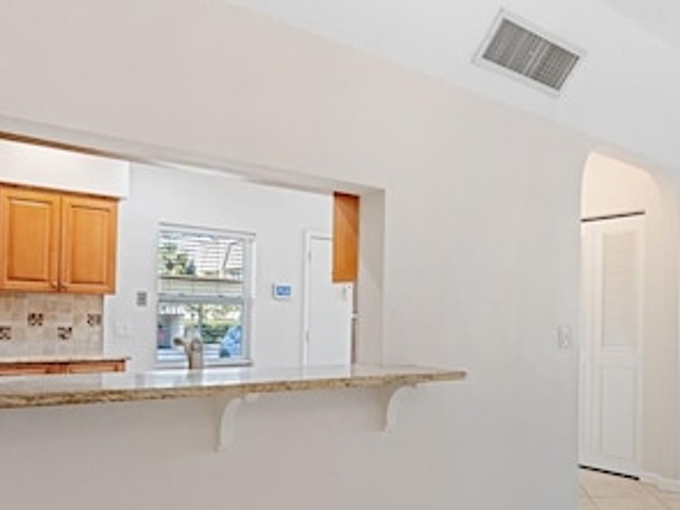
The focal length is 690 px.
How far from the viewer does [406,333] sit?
3148 mm

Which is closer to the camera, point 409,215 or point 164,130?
point 164,130

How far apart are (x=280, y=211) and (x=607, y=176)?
3121 millimetres

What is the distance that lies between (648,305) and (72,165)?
4429 millimetres

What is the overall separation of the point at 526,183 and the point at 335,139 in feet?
4.31

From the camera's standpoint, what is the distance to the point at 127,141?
96.2 inches

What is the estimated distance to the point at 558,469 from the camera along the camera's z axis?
12.5 feet

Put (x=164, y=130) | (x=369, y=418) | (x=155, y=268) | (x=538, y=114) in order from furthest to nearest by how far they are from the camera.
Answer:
(x=155, y=268) > (x=538, y=114) > (x=369, y=418) > (x=164, y=130)

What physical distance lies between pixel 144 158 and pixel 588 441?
4.48m

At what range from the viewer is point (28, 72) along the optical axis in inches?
88.8

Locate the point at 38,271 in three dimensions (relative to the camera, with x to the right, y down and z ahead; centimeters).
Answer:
(-211, 14, 513)

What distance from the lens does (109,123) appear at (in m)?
2.39

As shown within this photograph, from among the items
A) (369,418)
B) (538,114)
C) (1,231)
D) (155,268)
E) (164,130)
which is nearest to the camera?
(164,130)

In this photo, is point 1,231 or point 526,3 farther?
point 1,231

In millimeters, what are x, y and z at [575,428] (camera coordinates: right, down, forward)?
(1386, 1017, 3887)

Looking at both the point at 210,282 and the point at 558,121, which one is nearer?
the point at 558,121

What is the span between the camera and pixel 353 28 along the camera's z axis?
9.73 feet

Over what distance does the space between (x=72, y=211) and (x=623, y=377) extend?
438cm

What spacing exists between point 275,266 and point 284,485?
4286 millimetres

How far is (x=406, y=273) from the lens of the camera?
3.18 metres

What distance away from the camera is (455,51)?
3.28 metres

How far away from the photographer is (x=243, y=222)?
22.1 feet

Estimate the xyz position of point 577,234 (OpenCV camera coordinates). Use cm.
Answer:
(142, -12, 403)
